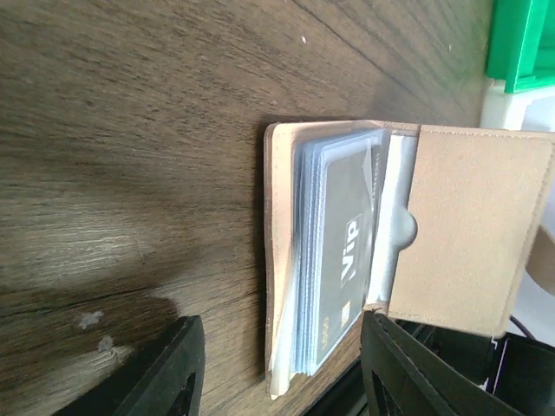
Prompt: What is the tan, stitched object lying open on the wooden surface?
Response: A card holder or wallet

Prompt: camera to the dark credit card located at (342,251) distance pls
Answer in a sentence.
Response: It's about 13.3 cm away.

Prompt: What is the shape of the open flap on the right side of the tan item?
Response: Roughly rectangular

Prompt: distance camera point (402,245)
Tell me briefly.
Response: Close to 16.4 cm.

Prompt: In three-dimensional space, how far apart are point (402,245) and point (54,344)? Tell me briefly.
Response: Looks like 14.3 cm.

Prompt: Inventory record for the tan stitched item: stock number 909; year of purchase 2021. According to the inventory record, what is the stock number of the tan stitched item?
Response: 909

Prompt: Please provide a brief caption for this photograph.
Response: Open tan card holder on a wooden surface

